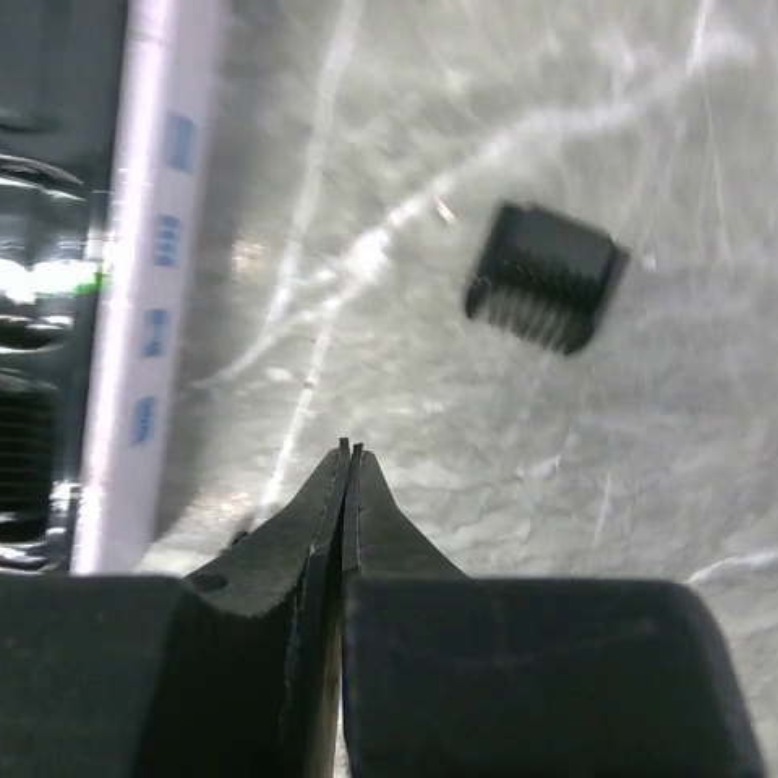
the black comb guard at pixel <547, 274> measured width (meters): 0.047
